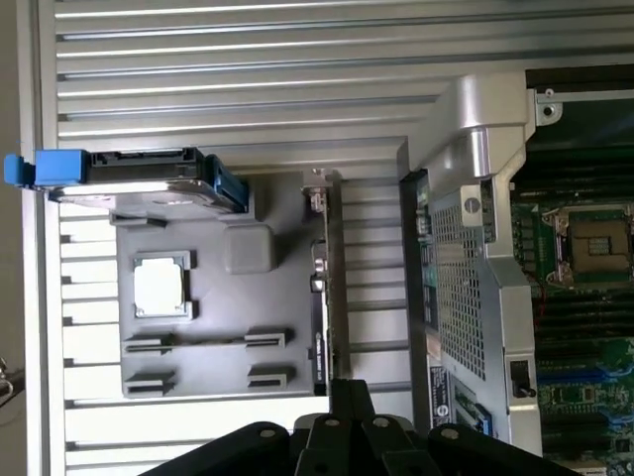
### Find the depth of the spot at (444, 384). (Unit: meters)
0.357 m

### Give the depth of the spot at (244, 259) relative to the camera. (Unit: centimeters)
23.3 cm

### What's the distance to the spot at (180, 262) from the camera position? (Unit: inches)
14.2 in

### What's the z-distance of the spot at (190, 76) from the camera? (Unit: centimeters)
38.7 cm

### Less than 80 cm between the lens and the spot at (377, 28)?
yes

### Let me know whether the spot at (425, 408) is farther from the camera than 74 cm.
no

